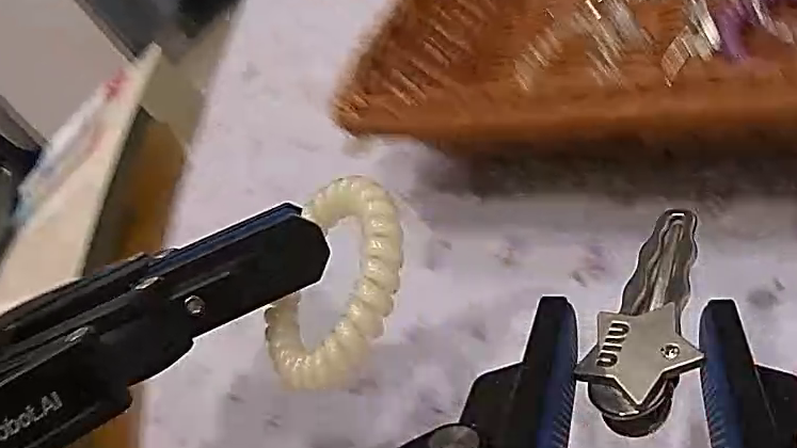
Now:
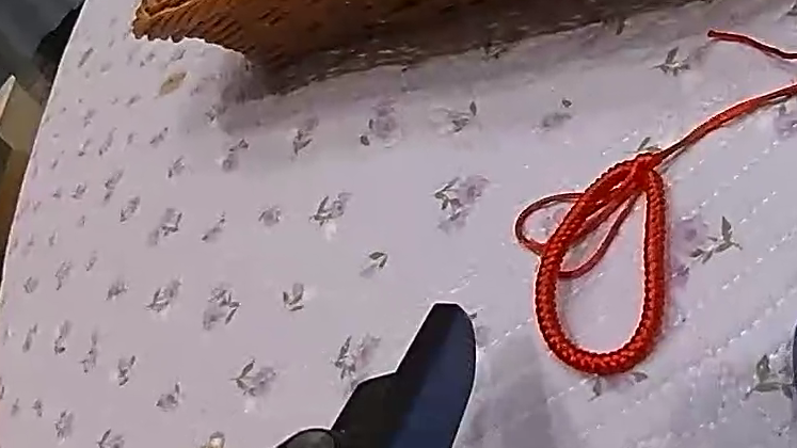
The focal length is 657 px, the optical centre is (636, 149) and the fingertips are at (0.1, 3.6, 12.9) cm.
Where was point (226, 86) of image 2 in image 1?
[423, 169]
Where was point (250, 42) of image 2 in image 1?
[452, 144]
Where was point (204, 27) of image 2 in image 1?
[406, 131]
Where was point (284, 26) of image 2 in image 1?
[490, 141]
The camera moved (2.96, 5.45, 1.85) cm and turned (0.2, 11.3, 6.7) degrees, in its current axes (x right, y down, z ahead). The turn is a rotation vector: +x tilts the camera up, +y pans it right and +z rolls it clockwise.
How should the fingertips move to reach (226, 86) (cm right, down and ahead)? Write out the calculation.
Same point in image 1: (423, 169)
Lens distortion: too large to triangulate
Estimated depth ≈ 25.9 cm
Right of the camera ≈ -18.9 cm
Down from the camera ≈ -2.9 cm
Offset = (right, down, depth) − fingertips = (-18.9, -2.9, 25.9) − (0.1, 3.6, 12.9) = (-19.0, -6.5, 13.0) cm
Between the fingers? no
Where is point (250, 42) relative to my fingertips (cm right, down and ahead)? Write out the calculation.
Same point in image 1: (452, 144)
Lens distortion: too large to triangulate
Estimated depth ≈ 22.9 cm
Right of the camera ≈ -15.6 cm
Down from the camera ≈ -4.3 cm
Offset = (right, down, depth) − fingertips = (-15.6, -4.3, 22.9) − (0.1, 3.6, 12.9) = (-15.7, -7.9, 10.0) cm
Between the fingers? no
